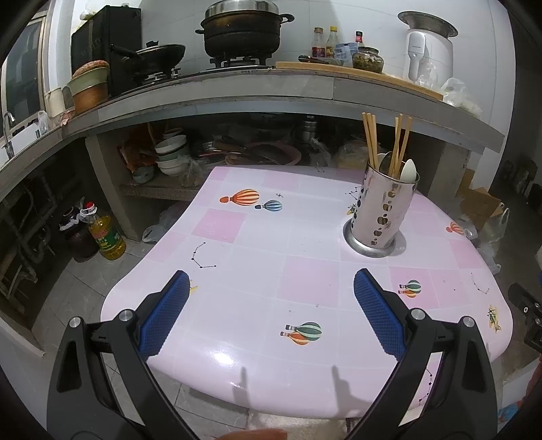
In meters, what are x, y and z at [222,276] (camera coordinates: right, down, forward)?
(-0.082, 0.102, 0.331)

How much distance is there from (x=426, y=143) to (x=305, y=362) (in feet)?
2.427

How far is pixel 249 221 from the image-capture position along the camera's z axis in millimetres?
445

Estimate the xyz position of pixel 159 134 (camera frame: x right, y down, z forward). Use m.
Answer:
(-0.655, -0.466, 1.015)

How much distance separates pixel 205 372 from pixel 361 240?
347mm

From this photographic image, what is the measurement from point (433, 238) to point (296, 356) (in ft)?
1.368

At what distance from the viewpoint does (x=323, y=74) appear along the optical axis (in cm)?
38.0

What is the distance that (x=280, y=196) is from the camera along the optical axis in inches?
20.25

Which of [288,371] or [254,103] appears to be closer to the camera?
[288,371]

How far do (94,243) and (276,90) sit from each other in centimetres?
125.5

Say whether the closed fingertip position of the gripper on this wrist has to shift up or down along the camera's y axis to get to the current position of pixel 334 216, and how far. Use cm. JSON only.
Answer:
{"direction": "up", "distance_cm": 3.3}

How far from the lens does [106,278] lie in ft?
2.662

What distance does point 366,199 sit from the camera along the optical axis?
1.086ft

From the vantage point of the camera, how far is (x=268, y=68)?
39.3cm

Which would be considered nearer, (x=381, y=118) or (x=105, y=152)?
(x=381, y=118)

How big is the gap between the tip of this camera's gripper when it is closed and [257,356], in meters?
0.176

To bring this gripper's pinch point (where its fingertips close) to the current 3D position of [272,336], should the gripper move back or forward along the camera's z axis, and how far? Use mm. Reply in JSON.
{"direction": "forward", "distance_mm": 119}

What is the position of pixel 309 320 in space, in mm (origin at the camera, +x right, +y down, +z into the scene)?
(54, 152, 270)

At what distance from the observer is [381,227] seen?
1.085 feet

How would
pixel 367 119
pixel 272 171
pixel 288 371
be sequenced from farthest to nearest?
pixel 272 171
pixel 367 119
pixel 288 371

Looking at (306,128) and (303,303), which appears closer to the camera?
(303,303)

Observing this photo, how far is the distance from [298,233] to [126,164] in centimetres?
94.3

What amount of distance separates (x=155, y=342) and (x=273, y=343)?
21.9 cm

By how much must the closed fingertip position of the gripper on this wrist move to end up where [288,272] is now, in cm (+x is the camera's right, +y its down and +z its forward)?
(2.9, 6.3, 21.2)

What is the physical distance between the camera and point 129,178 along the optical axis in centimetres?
85.3

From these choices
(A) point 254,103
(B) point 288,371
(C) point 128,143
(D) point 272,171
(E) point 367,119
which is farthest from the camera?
(C) point 128,143

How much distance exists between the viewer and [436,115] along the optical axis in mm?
359
